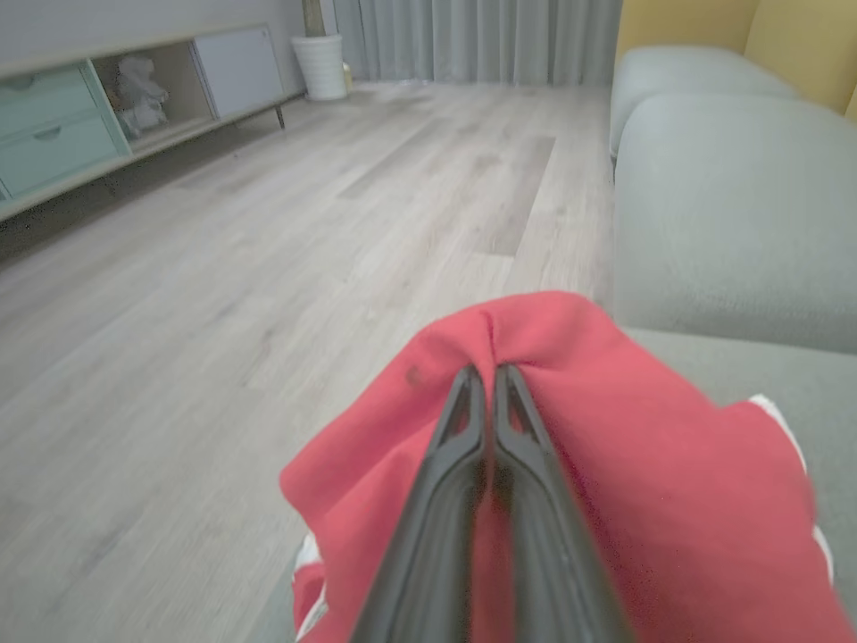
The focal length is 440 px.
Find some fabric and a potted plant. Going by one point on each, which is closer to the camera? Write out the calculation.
Fabric: pixel (797, 242), depth ≈ 54.1 cm
Potted plant: pixel (318, 47), depth ≈ 269.8 cm
Depths: 54.1 < 269.8
Closer: fabric
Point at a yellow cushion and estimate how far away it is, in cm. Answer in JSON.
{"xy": [813, 34], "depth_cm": 140.5}
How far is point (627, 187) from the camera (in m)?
0.958
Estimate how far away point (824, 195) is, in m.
0.626
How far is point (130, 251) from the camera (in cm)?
132.4
